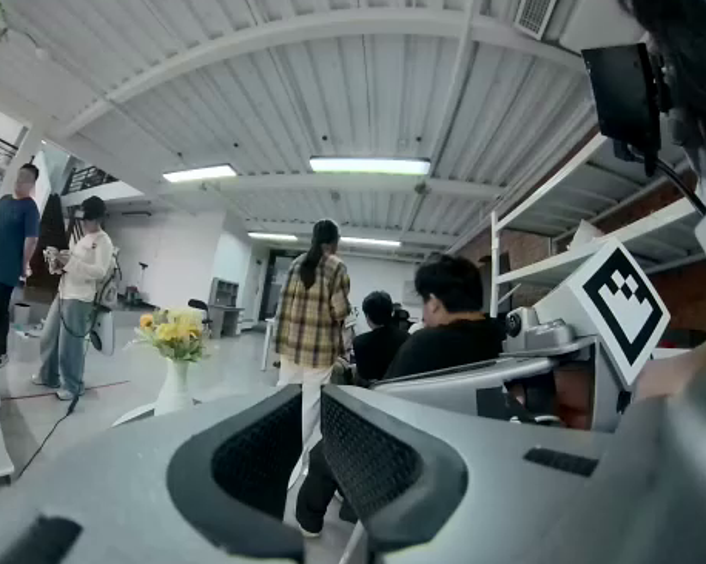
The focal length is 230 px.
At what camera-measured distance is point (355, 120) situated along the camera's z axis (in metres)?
2.058

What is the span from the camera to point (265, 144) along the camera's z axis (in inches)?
96.45

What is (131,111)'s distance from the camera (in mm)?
1548

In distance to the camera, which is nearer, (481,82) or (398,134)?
(481,82)

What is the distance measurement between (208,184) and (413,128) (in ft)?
9.962

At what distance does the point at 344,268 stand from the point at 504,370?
4.323 feet

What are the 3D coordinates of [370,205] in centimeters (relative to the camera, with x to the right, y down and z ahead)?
(32.9, -132.6, 395.3)

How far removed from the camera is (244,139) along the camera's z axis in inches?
92.04

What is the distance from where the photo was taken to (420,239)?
15.846ft

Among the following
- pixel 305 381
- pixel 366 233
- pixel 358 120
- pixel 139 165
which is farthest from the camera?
pixel 366 233

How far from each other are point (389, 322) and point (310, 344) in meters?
0.673

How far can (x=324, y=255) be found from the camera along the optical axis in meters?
1.437

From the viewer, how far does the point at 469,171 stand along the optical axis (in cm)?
270.7

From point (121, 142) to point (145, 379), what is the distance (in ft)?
10.884

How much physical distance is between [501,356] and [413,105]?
2358mm

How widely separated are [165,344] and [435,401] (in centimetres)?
57.5

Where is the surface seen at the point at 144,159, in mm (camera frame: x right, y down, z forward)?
(-3251, -1962, 2498)

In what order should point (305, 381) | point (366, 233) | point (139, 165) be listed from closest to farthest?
point (305, 381) → point (139, 165) → point (366, 233)

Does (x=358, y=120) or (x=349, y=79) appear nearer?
(x=349, y=79)

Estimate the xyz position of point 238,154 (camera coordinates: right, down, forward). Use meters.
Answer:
(-1.516, -1.743, 2.642)

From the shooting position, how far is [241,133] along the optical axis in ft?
7.275

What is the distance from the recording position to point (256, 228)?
4.913 m

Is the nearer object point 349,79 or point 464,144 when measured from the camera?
point 349,79
